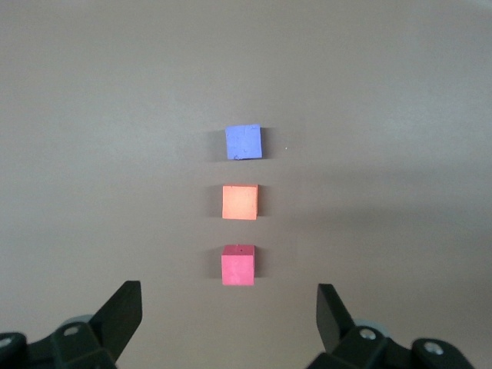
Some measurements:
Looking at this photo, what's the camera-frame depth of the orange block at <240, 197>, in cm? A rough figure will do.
54 centimeters
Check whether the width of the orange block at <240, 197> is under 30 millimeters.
no
